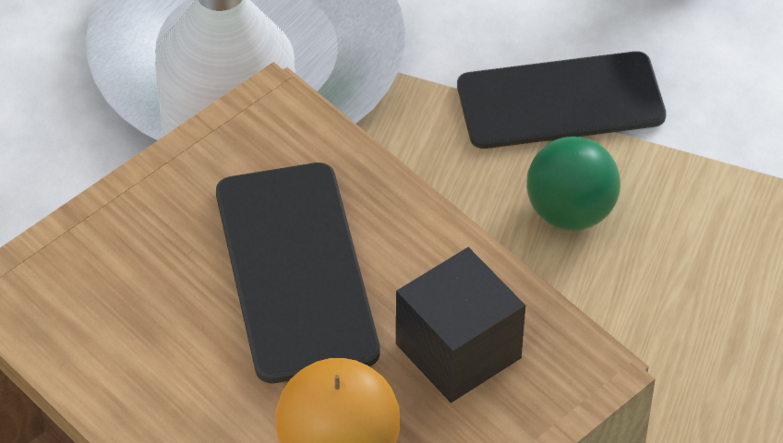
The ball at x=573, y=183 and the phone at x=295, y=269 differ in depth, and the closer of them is the phone.
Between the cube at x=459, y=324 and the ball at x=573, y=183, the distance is 0.44 m.
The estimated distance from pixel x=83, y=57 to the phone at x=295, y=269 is 0.55 m.
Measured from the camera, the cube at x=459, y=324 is 1.39 m away.
